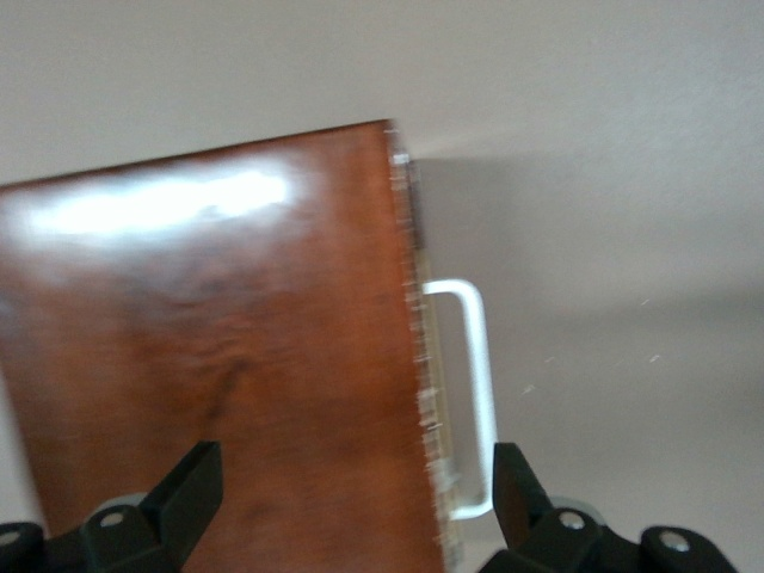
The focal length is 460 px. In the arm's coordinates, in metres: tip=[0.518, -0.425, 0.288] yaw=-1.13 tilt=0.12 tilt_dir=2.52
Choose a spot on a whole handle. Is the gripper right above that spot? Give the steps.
Whole handle: at (481, 395)
Spot straight below the gripper: (383, 384)
Gap right in the image ≈ 0.072 m
Gap up in the image ≈ -0.088 m
Image right, in the arm's axes = (cos(yaw), sin(yaw)) = (cos(-1.13), sin(-1.13)) = (0.427, -0.904)
Image up, in the arm's axes = (-sin(yaw), cos(yaw)) = (0.904, 0.427)
Move = gap right × image right + gap up × image up = 0.072 × (0.427, -0.904) + (-0.088) × (0.904, 0.427) = (-0.049, -0.103) m
New position = tip + move = (0.518, -0.425) + (-0.049, -0.103) = (0.469, -0.528) m
Length of the move = √((-0.049)² + (-0.103)²) = 0.114 m
Lined up (within 0.02 m)? 0.114 ≥ 0.02, so no
